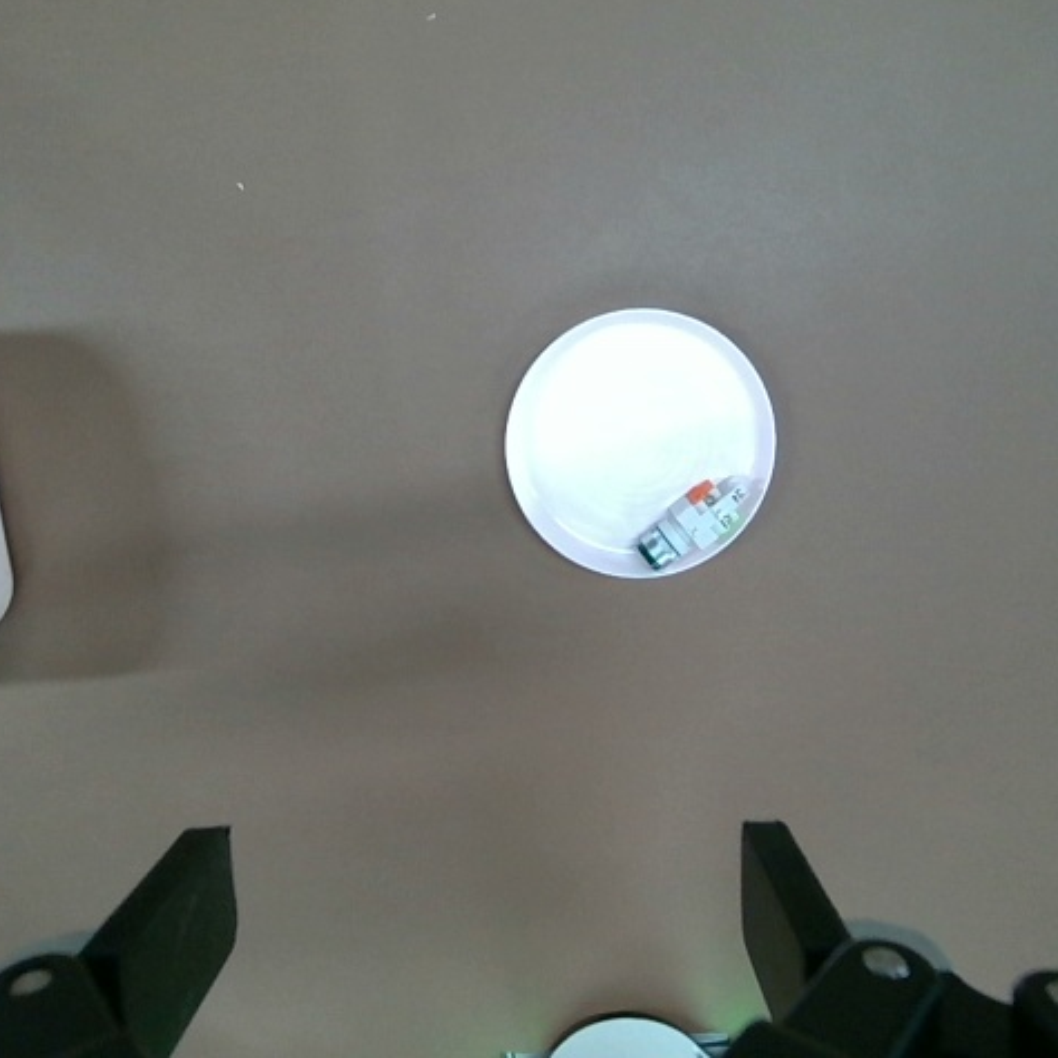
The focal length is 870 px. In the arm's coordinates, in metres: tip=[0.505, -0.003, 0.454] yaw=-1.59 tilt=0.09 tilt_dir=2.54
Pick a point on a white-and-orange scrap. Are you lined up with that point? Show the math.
White-and-orange scrap: at (697, 523)
Going straight down, the gripper lands at: (554, 489)
Offset right in the picture ≈ 0.096 m
Offset up in the picture ≈ -0.019 m
Picture right, in the arm's axes = (cos(yaw), sin(yaw)) = (cos(-1.59), sin(-1.59)) = (-0.019, -1.000)
Picture up, in the arm's axes = (-sin(yaw), cos(yaw)) = (1.000, -0.019)
Move = offset right · picture right + offset up · picture up = 0.096 · (-0.019, -1.000) + (-0.019) · (1.000, -0.019) = (-0.021, -0.096) m
Goal = tip + move = (0.505, -0.003) + (-0.021, -0.096) = (0.484, -0.099) m
Distance to move = √((-0.021)² + (-0.096)²) = 0.098 m
Lined up (within 0.02 m)? 0.098 ≥ 0.02, so no
